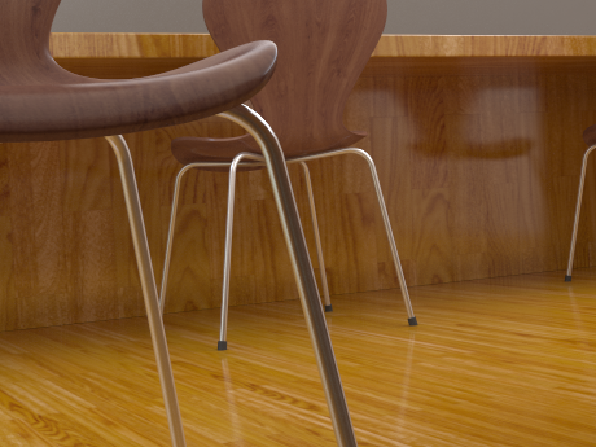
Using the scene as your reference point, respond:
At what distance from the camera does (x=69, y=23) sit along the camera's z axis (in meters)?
2.69

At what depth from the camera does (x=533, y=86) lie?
323 centimetres

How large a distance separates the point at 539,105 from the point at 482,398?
186 cm

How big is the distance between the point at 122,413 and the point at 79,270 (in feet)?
3.75

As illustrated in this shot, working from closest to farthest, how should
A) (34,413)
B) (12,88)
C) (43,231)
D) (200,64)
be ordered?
(12,88) → (200,64) → (34,413) → (43,231)

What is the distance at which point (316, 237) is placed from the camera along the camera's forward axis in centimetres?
256

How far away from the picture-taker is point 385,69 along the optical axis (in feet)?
9.14

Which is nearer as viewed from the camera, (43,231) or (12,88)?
(12,88)

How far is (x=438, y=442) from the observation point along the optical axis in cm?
128

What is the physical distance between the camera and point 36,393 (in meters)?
1.76

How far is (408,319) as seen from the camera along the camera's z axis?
7.46 feet

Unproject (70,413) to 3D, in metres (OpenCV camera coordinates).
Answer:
(-0.31, 0.26, 1.58)

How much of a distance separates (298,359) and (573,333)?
19.6 inches

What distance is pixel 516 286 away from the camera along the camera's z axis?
289 centimetres

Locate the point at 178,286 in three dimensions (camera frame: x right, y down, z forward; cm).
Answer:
(-29, 15, 277)

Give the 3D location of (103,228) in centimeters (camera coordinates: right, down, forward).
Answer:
(-45, 1, 269)

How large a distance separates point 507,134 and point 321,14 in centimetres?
115

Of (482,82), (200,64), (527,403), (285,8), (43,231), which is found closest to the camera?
(200,64)

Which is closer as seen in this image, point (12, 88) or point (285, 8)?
point (12, 88)

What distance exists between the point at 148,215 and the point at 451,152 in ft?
2.87

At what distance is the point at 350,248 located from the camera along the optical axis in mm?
2973

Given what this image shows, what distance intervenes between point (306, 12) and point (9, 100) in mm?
1591

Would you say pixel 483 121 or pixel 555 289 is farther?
pixel 483 121
